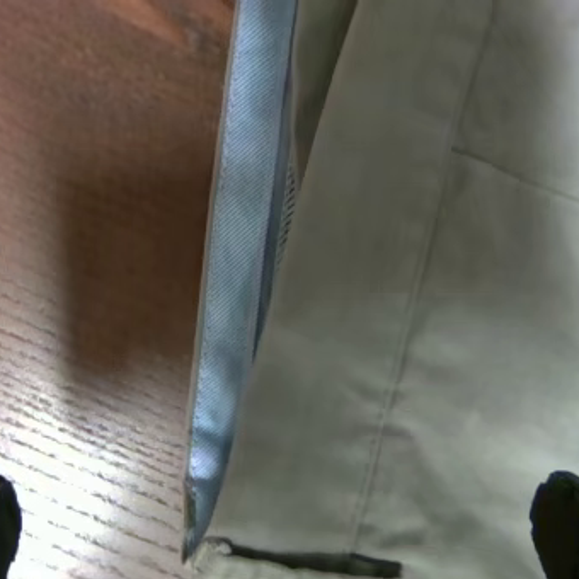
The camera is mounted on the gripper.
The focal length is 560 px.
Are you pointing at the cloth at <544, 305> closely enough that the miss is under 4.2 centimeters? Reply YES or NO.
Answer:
NO.
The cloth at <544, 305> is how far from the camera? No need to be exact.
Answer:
Roughly 18 centimeters.
